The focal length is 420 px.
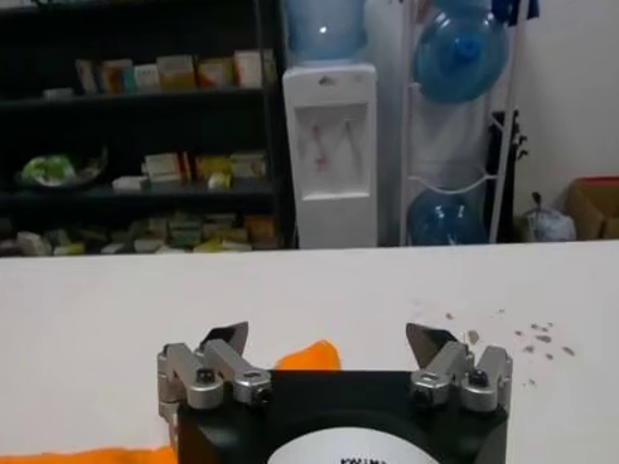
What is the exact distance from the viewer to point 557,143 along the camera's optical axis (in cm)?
165.2

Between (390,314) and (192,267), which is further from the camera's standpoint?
(192,267)

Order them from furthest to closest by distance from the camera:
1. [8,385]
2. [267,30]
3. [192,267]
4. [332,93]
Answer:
[267,30], [332,93], [192,267], [8,385]

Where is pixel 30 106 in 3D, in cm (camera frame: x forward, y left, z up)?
(155.9, 104.9, 47.2)

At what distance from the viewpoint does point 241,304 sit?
0.409 meters

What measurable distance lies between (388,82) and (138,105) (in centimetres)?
102.1

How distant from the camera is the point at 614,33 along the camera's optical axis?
1.466 m

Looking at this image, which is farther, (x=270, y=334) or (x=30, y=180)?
(x=30, y=180)

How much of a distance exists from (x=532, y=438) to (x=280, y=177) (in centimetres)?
150.3

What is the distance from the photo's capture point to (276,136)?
66.46 inches

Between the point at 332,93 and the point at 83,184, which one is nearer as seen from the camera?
the point at 332,93

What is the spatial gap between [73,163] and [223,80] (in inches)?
31.08

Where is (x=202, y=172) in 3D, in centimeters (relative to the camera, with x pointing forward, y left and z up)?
(174.3, 44.8, 25.0)

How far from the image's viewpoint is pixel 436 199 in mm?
1592

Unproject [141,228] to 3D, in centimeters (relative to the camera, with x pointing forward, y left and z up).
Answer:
(193.2, 77.9, 1.5)

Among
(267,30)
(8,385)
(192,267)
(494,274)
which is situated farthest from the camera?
(267,30)

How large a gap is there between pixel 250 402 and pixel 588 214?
1.730 m

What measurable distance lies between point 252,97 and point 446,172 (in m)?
0.852

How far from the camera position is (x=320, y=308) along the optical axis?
1.295 ft

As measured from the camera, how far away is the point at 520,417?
275 mm

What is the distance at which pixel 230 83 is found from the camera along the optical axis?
156.1 cm

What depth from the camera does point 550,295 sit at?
0.382m

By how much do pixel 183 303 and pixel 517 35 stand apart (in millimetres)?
1232
